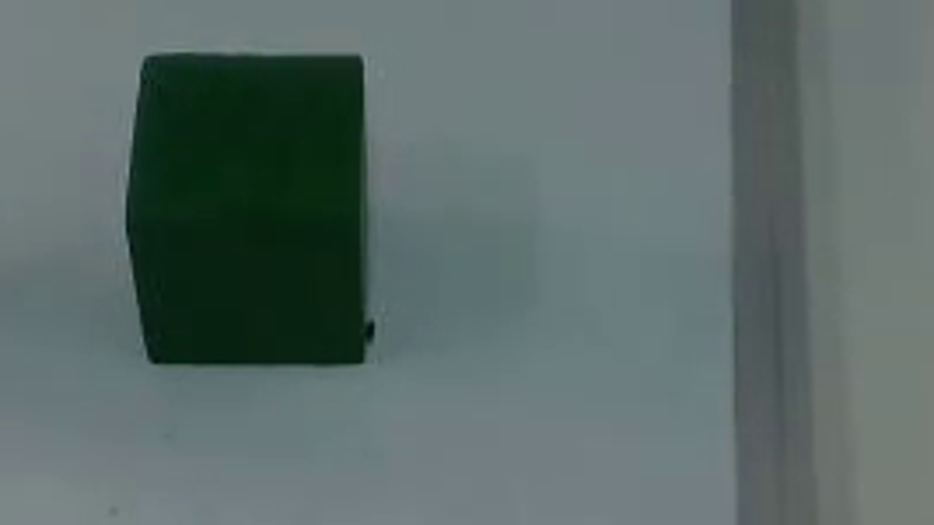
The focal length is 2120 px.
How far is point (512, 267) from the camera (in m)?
0.49
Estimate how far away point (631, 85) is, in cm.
52.3
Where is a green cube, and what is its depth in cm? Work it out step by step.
Location: (250, 204)
Opposite edges: (248, 54), (248, 365)
Span in the image = 365 − 54 = 311 px
Real span ≈ 6.8 cm
Depth = focal length × real span ÷ span in the image = 2120 × 6.8 ÷ 311 = 46.4 cm
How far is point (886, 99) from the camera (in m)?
0.52
